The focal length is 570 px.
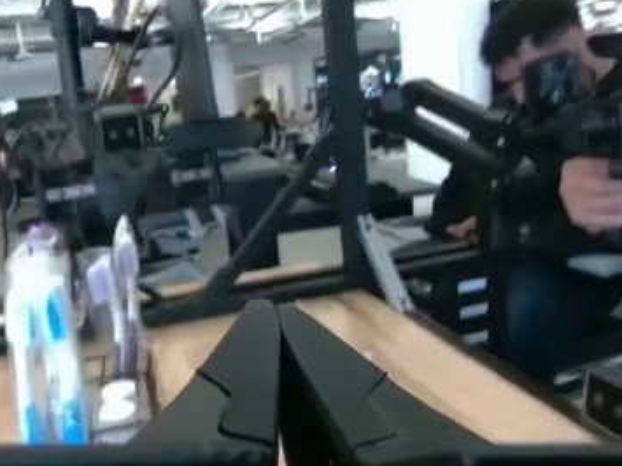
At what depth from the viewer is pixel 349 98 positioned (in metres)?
0.767

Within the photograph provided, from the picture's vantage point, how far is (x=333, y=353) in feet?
0.277

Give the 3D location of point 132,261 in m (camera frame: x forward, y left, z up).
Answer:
(0.390, 0.127, -0.021)

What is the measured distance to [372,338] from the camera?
57.4cm

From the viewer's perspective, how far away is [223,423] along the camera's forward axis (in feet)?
0.204

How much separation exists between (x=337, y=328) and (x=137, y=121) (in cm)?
29.3

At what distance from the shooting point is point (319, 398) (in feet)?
0.239

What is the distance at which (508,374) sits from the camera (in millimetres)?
500

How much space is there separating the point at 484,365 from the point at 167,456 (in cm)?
51.7

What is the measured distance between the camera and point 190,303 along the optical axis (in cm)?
66.3

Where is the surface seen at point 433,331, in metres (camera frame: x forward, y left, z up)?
(0.579, -0.116, -0.097)

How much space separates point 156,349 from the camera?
1.918 feet

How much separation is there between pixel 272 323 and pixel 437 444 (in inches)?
1.64

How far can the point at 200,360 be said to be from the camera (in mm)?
558

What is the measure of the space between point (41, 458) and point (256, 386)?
4.1 centimetres

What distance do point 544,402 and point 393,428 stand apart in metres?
0.442

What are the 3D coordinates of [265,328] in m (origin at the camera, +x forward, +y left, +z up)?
(0.093, 0.008, -0.016)
